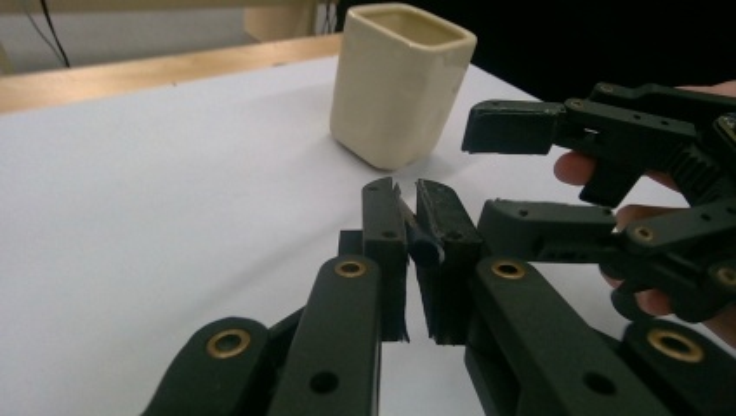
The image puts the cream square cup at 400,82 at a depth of 10.3 inches.
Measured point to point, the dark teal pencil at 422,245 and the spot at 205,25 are 97.3 inches apart.
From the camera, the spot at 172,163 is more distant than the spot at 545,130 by 4.5 inches.
